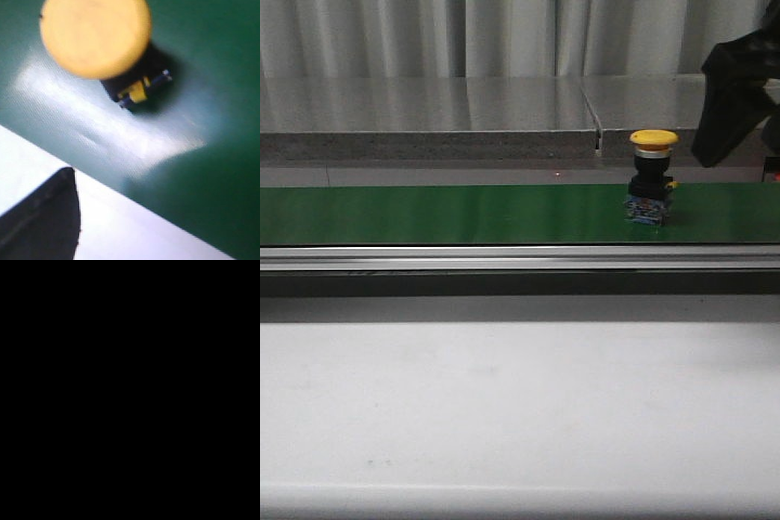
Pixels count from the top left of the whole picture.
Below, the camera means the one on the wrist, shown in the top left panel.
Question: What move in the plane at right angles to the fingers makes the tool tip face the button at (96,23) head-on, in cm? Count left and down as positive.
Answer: [3, -5]

